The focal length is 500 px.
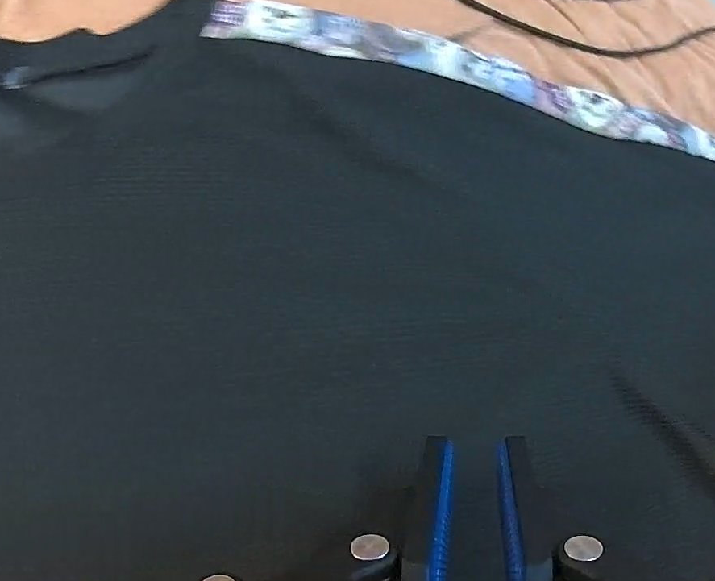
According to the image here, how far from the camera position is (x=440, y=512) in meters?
0.086

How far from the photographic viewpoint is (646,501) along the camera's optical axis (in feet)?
0.470

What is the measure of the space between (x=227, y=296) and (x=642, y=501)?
0.158m

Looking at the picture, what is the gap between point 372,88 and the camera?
201 mm

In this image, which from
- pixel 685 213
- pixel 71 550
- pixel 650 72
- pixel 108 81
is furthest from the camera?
pixel 650 72

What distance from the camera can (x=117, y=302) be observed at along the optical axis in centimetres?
14.4

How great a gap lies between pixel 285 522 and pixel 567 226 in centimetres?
15.4

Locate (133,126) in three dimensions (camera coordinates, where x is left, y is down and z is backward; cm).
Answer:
(9.0, -6.3, -17.2)

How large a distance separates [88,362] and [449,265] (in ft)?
0.407

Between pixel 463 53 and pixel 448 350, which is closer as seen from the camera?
pixel 448 350

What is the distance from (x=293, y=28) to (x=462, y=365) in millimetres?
165

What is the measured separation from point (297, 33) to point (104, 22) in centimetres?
9.6

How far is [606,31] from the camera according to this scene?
257 mm

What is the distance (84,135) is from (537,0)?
0.844 ft

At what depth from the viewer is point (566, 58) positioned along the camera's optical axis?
0.238m

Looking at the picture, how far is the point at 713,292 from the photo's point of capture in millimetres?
193

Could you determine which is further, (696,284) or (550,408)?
(696,284)

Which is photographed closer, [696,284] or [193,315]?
[193,315]

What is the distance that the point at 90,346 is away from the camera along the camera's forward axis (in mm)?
136

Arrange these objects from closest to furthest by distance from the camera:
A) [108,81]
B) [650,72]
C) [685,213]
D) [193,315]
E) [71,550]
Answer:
[71,550] → [193,315] → [108,81] → [685,213] → [650,72]

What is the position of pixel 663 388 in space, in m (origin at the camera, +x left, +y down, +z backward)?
(-0.118, 0.038, -0.165)

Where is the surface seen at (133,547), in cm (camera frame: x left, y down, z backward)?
(6.6, 6.7, -11.4)

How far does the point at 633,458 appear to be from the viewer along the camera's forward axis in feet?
0.491
